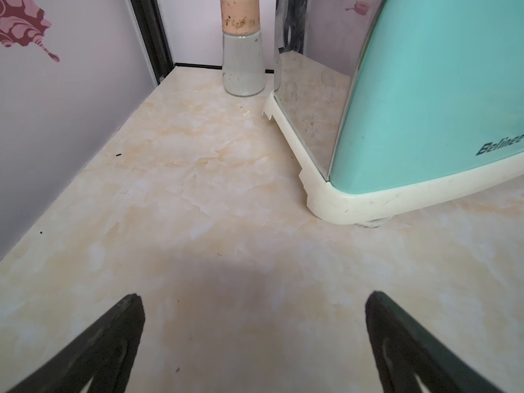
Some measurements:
**Question:** Where do I need to move, side to side and up and down, to be pointing at the mint toaster near column 456, row 95? Answer in cm. Answer in a sentence.
**Answer:** That's 11.7 centimetres to the right and 6.7 centimetres up.

**Question:** Where in the image do you see the cork-topped shaker, and how far from the camera (in cm)?
**Answer:** column 241, row 47, 32.1 centimetres

